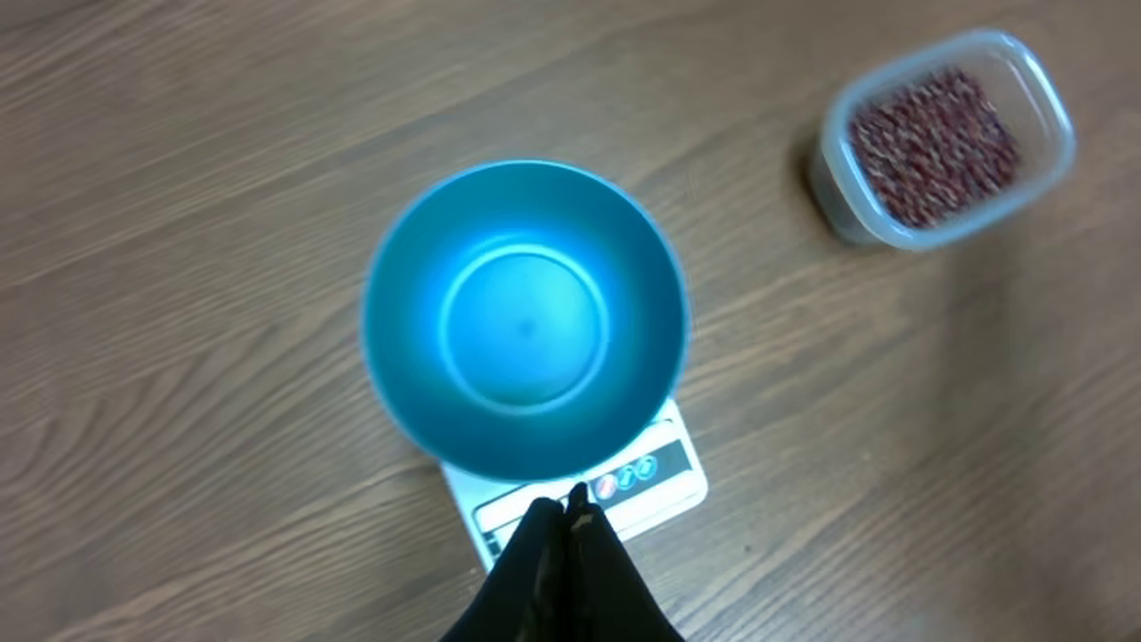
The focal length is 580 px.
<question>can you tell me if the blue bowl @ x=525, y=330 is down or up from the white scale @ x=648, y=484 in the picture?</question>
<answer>up</answer>
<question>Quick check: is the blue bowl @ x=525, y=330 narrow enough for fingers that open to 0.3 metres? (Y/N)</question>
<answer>Y</answer>
